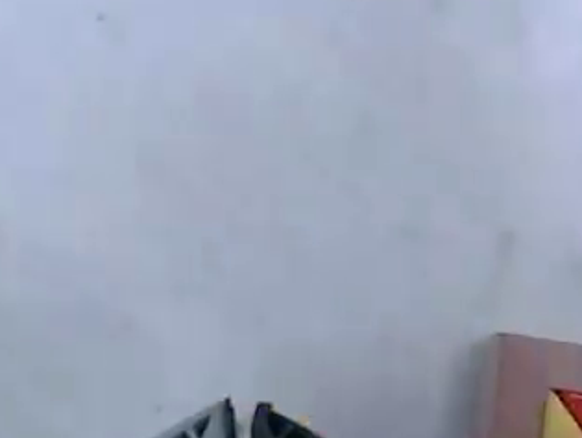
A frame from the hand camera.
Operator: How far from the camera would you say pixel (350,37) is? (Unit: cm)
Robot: Approx. 16.9 centimeters
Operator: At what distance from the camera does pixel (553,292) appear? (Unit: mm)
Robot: Approx. 165 millimeters
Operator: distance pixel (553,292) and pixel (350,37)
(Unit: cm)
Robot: Approx. 6.5 centimeters
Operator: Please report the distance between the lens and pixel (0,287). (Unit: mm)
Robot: Approx. 151 millimeters
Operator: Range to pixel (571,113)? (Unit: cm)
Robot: Approx. 17.3 centimeters
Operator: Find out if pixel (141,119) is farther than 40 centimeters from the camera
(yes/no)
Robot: No
